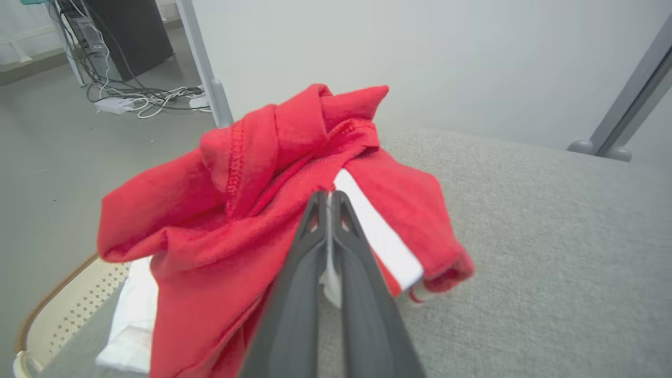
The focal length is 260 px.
Find the distance between the spot at column 291, row 74 and the camera. (in inches) Round it.
Approx. 27 inches.

Work out how far the spot at column 524, row 186 is from the camera's viewpoint. (in inches) Round it.
Approx. 9 inches.

The spot at column 355, row 188 further away than the spot at column 66, row 142? Yes or no?
No.

Depth to the spot at column 73, row 32, please. (in inches) Round it.
Approx. 52 inches.

Please identify which of the spot at column 142, row 38 and the spot at column 588, row 78 is nearest the camera.
The spot at column 588, row 78.

Work out how far the spot at column 73, row 32 is from the spot at column 588, row 78. (in inches) Round it.
Approx. 87 inches.

What is the Euclidean distance between the spot at column 355, row 188 and the spot at column 66, row 142, in inches? Round it.
Approx. 60 inches.

